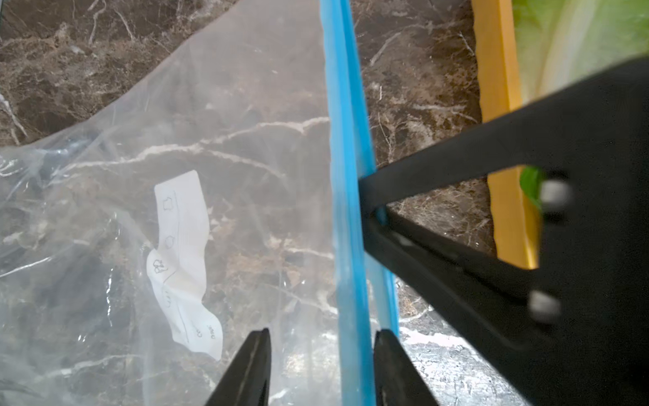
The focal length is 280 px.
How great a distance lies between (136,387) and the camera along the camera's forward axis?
9.96 inches

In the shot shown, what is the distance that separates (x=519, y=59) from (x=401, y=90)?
0.09 m

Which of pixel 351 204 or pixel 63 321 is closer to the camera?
pixel 351 204

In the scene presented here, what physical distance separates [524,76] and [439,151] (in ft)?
0.59

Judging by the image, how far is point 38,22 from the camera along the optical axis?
0.889 ft

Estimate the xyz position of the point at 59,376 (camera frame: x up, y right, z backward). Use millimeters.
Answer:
(-144, -237, -252)

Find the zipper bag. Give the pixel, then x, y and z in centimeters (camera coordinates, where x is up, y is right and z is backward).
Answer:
[96, 197], at (0.5, -21.7, -26.2)

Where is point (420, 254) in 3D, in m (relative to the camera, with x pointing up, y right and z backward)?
(-0.015, 0.029, -0.086)

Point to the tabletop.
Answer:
(421, 47)

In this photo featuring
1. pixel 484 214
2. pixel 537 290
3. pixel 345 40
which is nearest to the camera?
pixel 537 290

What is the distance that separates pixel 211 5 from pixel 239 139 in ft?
0.44

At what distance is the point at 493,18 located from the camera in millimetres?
205

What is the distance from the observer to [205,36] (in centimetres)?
26.7

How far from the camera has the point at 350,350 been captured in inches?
3.58

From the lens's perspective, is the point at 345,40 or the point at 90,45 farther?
the point at 90,45

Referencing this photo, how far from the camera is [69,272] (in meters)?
0.26

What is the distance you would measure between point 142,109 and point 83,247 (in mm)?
133

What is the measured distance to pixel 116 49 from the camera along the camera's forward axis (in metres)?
0.27

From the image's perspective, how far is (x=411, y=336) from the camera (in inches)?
9.83
